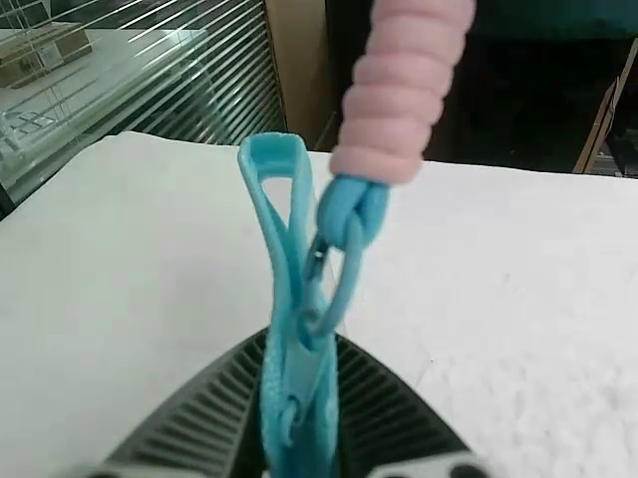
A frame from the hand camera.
[request] Check which of point <524, 119> and point <445, 299> is farther from the camera.
[reply] Point <524, 119>
[request] I need to know which is nearer the camera, point <616, 155> or point <131, 238>.
[reply] Point <131, 238>
[request] What's the straight distance from point <561, 255> over to point <524, 119>?
[reply] Around 0.739m
[request] What distance separates point <479, 380> from the camera?
[reply] Around 0.320m
[request] From the camera's point of view, is point <81, 274> more than 0.2m away?
[reply] Yes
[request] What depth would a depth sensor at the camera report for point <561, 255>?
[reply] Around 0.409m
